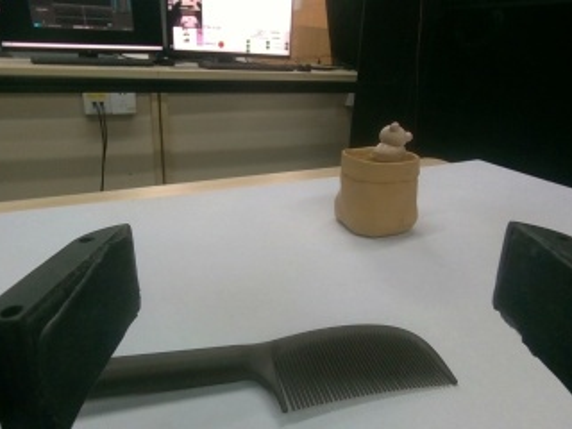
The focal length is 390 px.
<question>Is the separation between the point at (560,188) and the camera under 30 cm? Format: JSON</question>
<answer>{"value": false}</answer>
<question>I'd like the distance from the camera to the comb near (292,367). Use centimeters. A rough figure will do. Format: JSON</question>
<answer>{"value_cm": 22}</answer>
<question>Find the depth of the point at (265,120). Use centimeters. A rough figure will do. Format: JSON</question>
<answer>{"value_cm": 166}</answer>
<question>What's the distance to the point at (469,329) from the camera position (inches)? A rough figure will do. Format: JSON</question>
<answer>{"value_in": 11}</answer>
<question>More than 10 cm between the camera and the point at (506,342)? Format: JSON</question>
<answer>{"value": true}</answer>
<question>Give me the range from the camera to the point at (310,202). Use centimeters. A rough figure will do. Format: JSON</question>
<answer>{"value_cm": 46}</answer>
